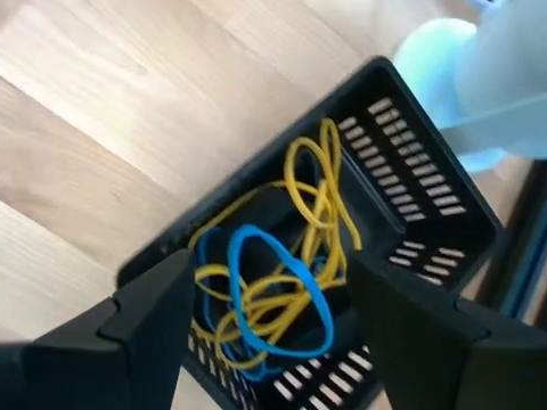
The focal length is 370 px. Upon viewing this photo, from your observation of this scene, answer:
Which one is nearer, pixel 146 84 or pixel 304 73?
pixel 146 84

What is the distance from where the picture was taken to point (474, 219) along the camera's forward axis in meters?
0.200

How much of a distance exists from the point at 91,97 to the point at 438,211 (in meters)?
0.193

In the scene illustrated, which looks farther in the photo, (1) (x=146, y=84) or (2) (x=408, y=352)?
(1) (x=146, y=84)

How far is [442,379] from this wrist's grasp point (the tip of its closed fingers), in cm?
5.2

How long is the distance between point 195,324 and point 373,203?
0.127m

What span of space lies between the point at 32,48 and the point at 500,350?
0.211 metres

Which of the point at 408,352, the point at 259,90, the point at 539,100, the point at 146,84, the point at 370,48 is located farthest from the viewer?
the point at 370,48

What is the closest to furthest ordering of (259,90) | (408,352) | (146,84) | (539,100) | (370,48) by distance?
(408,352) → (539,100) → (146,84) → (259,90) → (370,48)

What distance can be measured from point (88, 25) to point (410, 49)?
19.2 cm

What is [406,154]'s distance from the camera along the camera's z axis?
20.2 cm

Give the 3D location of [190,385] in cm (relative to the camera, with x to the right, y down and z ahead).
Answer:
(-4.2, 9.2, 18.6)

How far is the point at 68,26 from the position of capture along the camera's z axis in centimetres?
17.5

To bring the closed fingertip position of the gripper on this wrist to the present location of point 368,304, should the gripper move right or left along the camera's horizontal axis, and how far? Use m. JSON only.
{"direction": "right", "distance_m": 0.023}

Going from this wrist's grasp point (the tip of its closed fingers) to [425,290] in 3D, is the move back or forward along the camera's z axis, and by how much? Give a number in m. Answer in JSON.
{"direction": "back", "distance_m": 0.028}

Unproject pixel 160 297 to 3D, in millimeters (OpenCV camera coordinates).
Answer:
(-22, 18, 71)

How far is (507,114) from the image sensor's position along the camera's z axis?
178 millimetres

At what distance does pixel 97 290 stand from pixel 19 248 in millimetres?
40

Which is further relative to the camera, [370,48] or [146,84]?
[370,48]

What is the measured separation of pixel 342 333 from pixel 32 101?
188 mm

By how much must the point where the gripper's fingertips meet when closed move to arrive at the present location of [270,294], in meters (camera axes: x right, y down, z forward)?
(-0.003, 0.028, 0.081)

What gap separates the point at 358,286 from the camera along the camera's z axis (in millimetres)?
102

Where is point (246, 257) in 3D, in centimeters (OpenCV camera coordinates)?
(-1.4, 2.7, 18.7)

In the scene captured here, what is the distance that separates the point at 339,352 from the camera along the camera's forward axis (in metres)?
0.188

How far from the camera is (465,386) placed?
0.208 feet

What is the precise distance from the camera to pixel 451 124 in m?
0.206

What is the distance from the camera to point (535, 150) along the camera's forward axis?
205 millimetres
